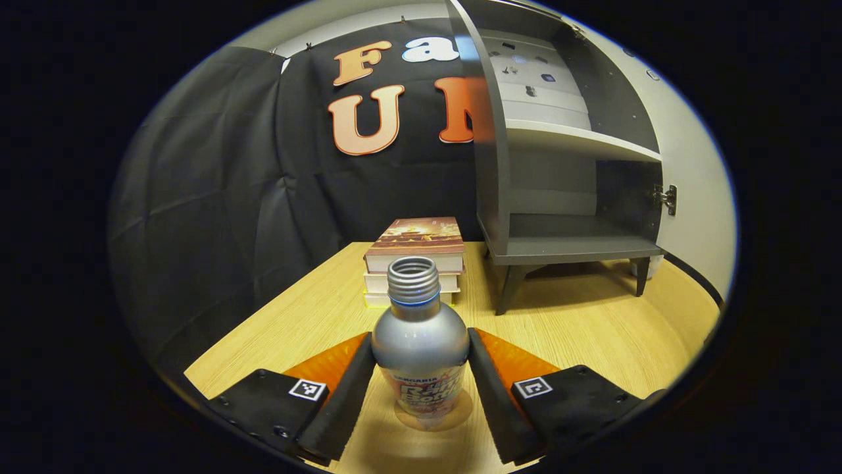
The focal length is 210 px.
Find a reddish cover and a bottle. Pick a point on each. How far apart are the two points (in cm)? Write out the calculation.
Reddish cover: at (428, 234), depth ≈ 45.0 cm
Bottle: at (419, 334), depth ≈ 10.3 cm
Difference in the image plane ≈ 7.3 cm
Depth difference = 45.0 - 10.3 = 34.7 cm
Distance = sqrt(difference in the image plane^2 + depth difference^2) = sqrt(7.3^2 + 34.7^2) = 35.5 cm
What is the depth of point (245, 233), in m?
0.571
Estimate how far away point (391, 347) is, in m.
0.103
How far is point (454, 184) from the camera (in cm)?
66.0
